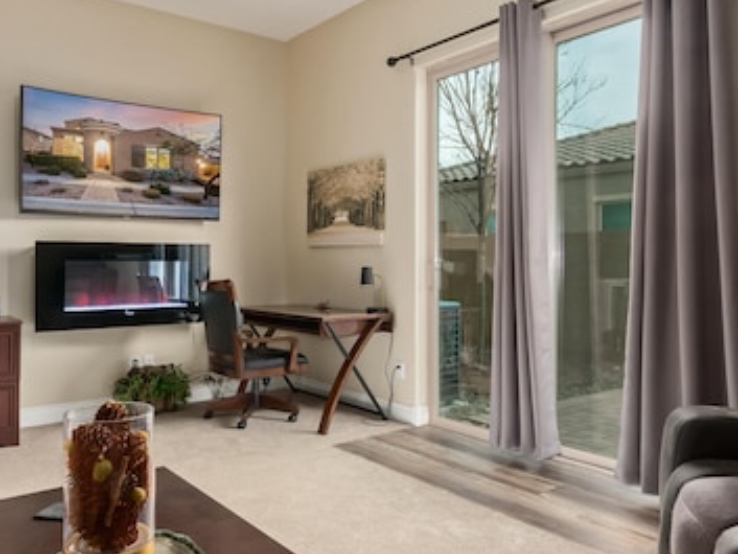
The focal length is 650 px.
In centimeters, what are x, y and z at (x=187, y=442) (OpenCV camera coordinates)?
(-107, 96, 374)

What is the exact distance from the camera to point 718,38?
2618 mm

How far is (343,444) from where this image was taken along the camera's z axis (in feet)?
12.5

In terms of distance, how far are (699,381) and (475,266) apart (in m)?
1.60

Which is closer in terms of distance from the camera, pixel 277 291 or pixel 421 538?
pixel 421 538

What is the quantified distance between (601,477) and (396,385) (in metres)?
1.49

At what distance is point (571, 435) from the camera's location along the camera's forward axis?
357 centimetres

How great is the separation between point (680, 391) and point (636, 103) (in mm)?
1328

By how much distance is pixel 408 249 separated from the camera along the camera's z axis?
4265mm

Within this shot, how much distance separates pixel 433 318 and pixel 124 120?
2.52 metres

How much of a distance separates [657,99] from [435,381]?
2.20m

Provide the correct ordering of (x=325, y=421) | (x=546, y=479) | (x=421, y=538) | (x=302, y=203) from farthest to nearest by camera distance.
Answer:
(x=302, y=203) → (x=325, y=421) → (x=546, y=479) → (x=421, y=538)

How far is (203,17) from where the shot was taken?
189 inches

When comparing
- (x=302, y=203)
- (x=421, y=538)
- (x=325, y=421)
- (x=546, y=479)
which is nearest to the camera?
(x=421, y=538)

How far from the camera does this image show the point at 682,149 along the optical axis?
268 cm

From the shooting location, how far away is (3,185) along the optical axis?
396 centimetres

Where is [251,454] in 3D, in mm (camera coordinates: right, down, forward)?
(-650, 972, 3557)

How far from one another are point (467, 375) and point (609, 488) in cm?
122

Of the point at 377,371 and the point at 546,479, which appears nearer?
the point at 546,479

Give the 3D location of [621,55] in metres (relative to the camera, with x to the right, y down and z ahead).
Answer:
(1.23, -1.09, 3.27)

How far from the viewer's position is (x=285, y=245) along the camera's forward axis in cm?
538

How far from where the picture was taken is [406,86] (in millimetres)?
4269
